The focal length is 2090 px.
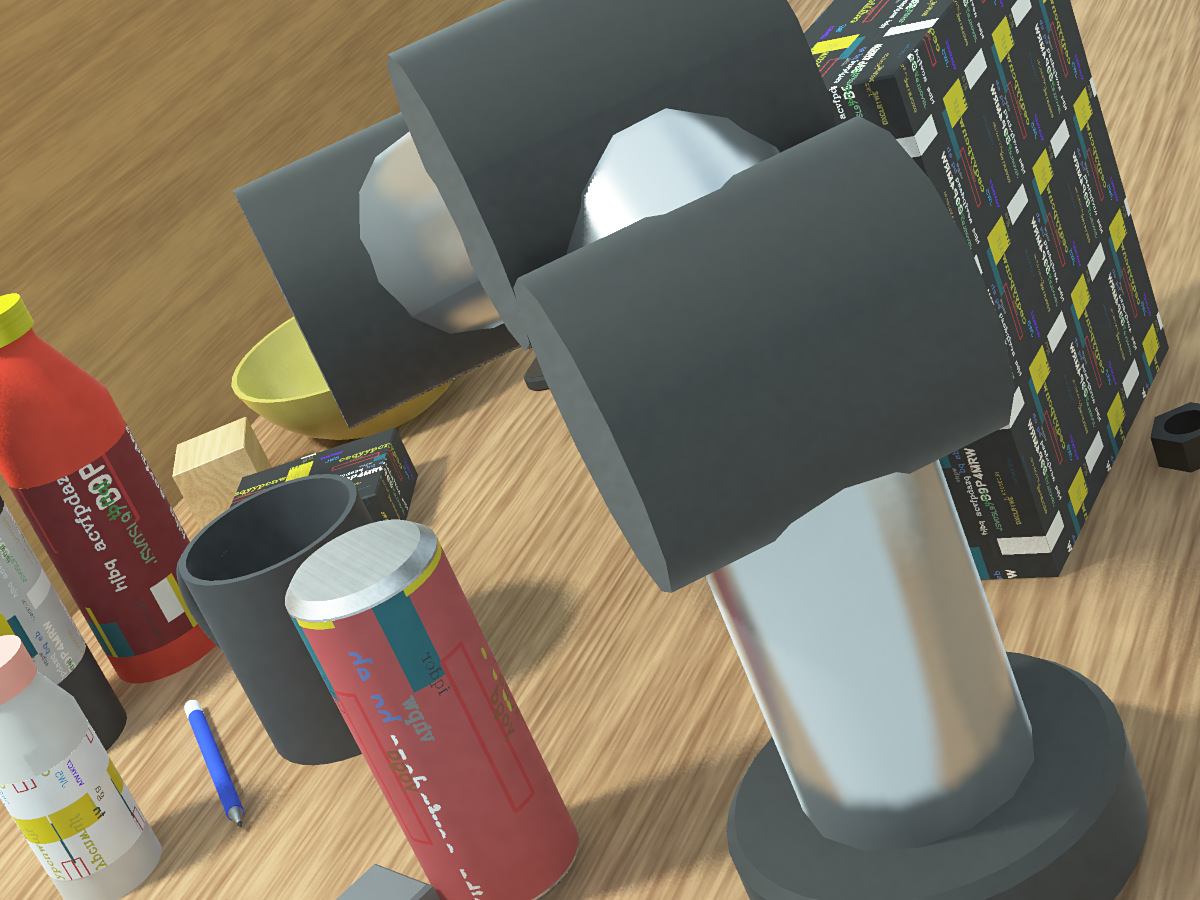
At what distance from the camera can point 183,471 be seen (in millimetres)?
1055

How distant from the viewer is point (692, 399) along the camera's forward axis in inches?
20.56

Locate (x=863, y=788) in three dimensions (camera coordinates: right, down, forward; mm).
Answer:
(75, 97, 597)

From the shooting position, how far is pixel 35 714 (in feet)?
2.549

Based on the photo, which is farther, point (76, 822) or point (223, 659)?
point (223, 659)

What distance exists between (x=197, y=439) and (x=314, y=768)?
29.9 centimetres

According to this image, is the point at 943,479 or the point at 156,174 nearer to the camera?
the point at 943,479

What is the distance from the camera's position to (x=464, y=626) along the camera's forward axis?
671mm

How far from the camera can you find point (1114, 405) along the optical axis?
81.5 cm

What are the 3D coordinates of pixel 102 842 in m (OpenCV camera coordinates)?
(-0.190, 0.150, 0.797)

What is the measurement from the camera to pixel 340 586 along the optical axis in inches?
25.84

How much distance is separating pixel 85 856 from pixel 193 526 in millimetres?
319

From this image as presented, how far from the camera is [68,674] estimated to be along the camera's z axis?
0.898 m

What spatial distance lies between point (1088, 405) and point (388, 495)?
347mm

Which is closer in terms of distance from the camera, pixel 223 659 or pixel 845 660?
pixel 845 660

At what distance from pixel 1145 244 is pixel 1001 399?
0.447 metres

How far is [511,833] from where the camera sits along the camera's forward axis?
2.262 ft
